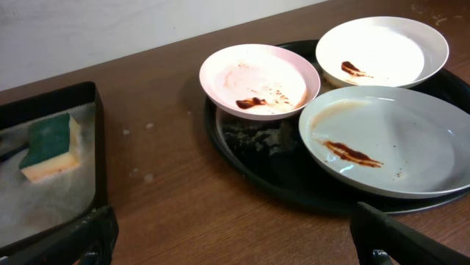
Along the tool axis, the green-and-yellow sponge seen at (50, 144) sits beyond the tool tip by 7.7 inches.
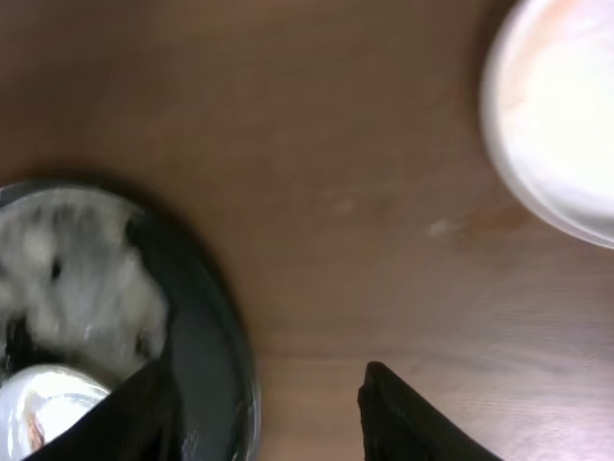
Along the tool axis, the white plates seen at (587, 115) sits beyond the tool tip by 7.6 inches.
